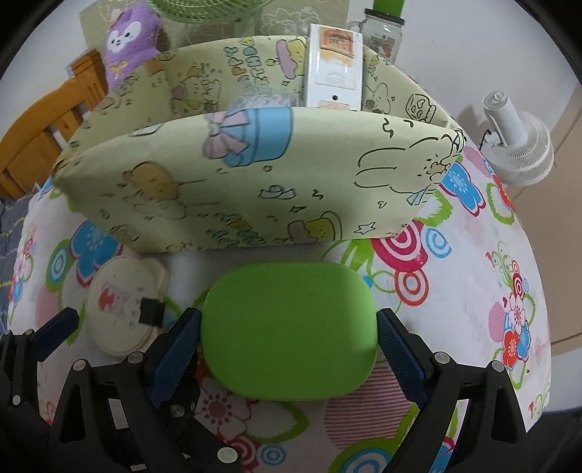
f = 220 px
- depth at the surface at (251, 279): 113 millimeters
- the surface at (169, 321) camera range: 124 millimeters
- depth reading for the surface at (461, 198): 179 millimeters
